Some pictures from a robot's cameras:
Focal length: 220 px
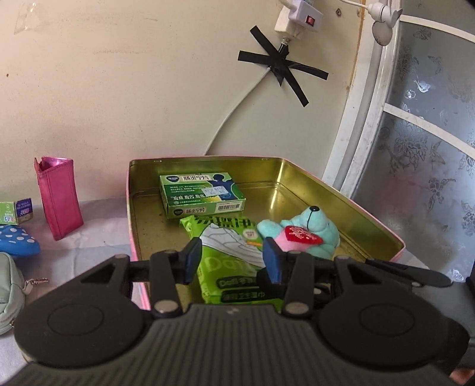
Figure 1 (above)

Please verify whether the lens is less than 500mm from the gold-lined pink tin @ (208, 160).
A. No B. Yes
B. Yes
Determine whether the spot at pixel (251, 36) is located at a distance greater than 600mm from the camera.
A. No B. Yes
A. No
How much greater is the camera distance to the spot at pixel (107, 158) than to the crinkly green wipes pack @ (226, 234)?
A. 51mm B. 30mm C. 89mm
C. 89mm
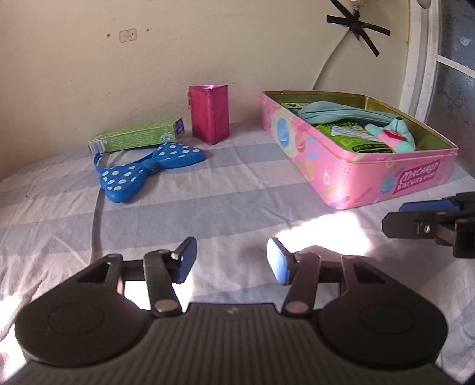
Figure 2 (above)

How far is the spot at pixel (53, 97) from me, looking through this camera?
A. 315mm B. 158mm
A. 315mm
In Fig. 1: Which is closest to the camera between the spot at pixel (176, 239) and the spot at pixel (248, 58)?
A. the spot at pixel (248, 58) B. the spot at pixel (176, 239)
B. the spot at pixel (176, 239)
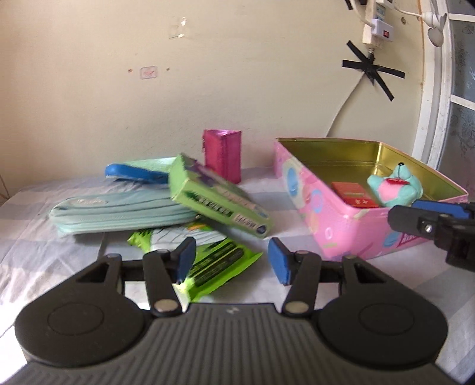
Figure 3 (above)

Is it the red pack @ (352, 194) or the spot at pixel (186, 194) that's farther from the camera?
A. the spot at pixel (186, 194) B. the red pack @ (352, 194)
B. the red pack @ (352, 194)
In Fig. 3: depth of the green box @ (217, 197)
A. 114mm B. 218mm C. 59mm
B. 218mm
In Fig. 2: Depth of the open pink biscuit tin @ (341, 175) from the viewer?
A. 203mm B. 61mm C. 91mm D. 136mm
A. 203mm
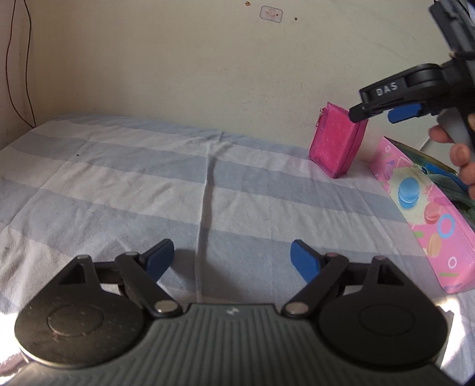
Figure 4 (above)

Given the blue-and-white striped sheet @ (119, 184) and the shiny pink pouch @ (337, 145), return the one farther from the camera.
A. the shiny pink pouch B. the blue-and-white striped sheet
A. the shiny pink pouch
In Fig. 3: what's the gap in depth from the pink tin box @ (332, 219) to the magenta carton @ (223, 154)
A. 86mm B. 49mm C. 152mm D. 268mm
C. 152mm
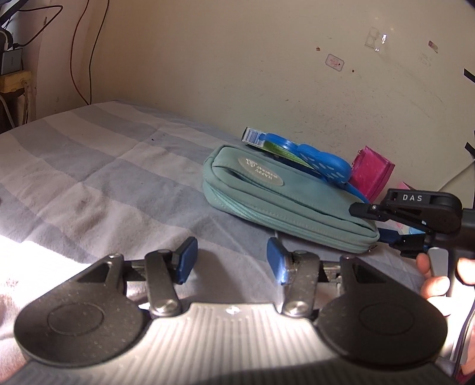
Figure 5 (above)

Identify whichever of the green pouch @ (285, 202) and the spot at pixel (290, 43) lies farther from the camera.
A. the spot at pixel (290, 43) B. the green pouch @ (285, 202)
A. the spot at pixel (290, 43)
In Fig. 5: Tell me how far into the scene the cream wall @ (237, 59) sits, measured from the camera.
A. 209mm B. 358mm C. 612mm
B. 358mm
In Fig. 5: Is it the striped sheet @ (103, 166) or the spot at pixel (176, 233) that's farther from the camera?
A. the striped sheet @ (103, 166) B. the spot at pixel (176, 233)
A. the striped sheet @ (103, 166)
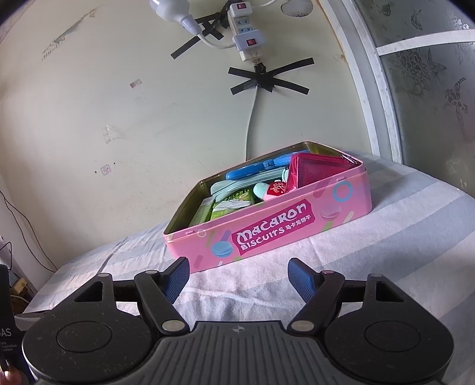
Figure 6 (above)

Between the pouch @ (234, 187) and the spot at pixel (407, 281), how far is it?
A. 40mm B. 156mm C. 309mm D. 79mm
C. 309mm
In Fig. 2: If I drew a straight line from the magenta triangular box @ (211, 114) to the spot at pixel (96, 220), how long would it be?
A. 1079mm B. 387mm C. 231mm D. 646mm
C. 231mm
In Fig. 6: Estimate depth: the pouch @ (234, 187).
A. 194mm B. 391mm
B. 391mm
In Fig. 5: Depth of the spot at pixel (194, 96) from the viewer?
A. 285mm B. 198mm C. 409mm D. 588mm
C. 409mm
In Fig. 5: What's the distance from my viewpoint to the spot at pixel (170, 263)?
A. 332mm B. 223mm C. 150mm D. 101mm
D. 101mm
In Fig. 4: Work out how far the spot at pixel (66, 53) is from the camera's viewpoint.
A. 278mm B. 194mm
A. 278mm
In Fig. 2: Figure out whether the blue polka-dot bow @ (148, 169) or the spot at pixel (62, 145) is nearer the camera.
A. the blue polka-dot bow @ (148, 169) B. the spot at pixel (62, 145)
A. the blue polka-dot bow @ (148, 169)
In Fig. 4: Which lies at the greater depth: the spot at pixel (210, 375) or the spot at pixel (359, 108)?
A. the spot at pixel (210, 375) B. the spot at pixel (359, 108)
B. the spot at pixel (359, 108)
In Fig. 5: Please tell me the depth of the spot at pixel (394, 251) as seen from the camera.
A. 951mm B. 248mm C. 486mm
B. 248mm
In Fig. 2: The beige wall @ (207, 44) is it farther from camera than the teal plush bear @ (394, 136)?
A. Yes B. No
A. Yes
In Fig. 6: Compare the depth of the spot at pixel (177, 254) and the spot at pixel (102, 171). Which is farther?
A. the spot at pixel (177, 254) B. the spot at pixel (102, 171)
B. the spot at pixel (102, 171)
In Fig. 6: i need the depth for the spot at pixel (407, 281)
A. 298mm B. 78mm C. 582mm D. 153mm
D. 153mm
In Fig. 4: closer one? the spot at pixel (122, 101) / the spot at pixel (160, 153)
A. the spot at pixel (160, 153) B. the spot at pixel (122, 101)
A. the spot at pixel (160, 153)
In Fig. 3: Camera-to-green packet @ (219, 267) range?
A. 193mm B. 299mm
A. 193mm
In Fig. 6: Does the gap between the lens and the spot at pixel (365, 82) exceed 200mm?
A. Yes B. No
A. Yes
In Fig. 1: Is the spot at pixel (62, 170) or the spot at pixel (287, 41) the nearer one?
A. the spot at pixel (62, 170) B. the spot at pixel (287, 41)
A. the spot at pixel (62, 170)
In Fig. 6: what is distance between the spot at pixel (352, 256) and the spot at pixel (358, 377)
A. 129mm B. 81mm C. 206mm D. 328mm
C. 206mm
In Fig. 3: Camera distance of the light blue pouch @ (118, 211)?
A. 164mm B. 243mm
B. 243mm
